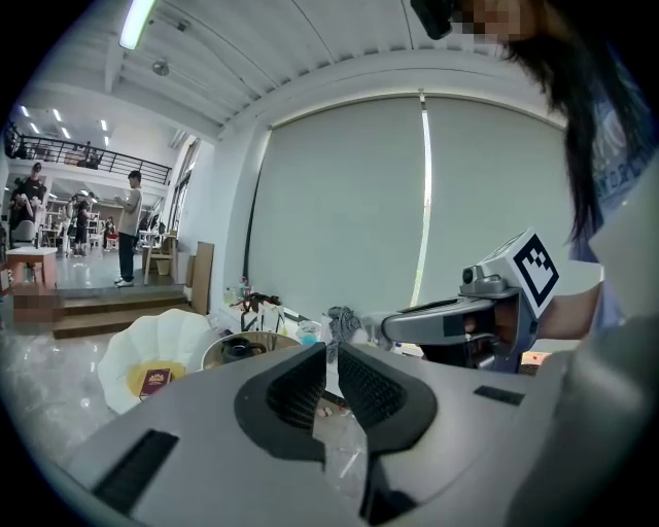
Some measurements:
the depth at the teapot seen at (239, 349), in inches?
20 in
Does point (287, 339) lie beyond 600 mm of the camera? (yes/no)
yes
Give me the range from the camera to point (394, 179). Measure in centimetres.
95 cm
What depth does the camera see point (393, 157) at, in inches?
37 in
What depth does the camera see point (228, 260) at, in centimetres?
147 cm
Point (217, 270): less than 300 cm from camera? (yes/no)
yes
